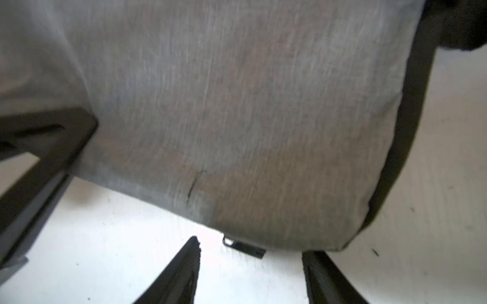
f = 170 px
* **the grey cloth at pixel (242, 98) depth estimate:** 10 cm
* **lateral and vertical fingertip move to the grey cloth:** left 0 cm and up 7 cm
